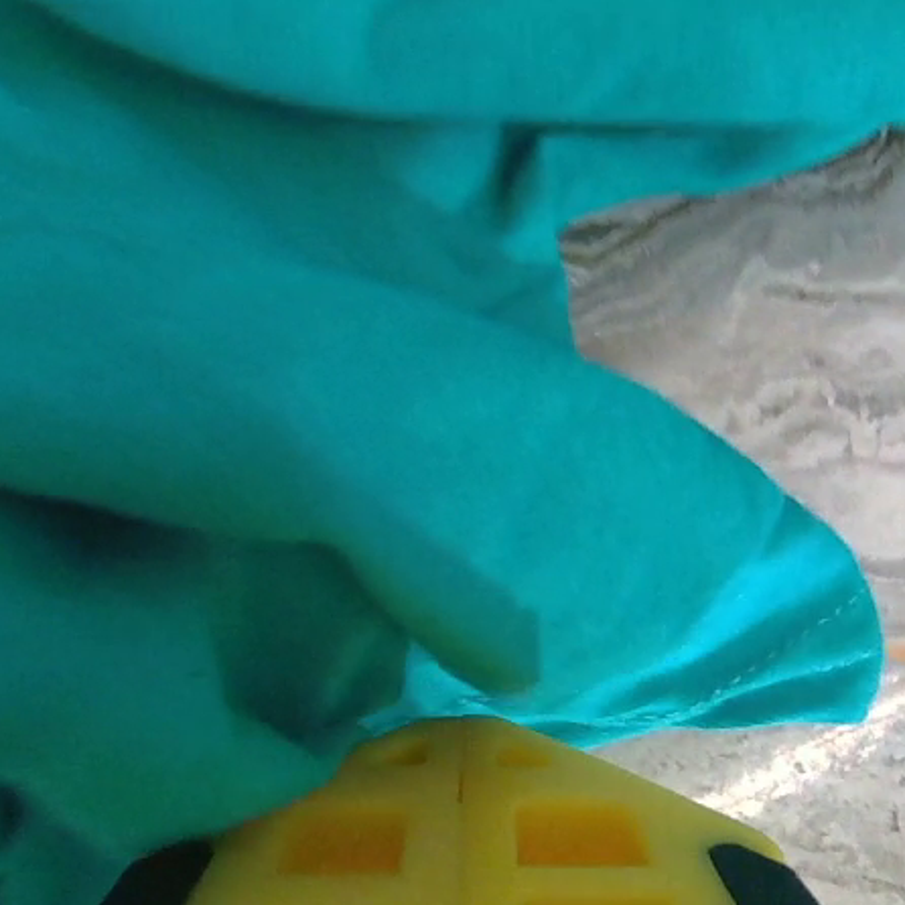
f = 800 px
sideways offset the teal cloth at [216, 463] vs gripper
Report lengths in centimetres. Use a full sentence.
Answer:
The lateral shift required before the jaws line up with the teal cloth is 2.1 centimetres left.
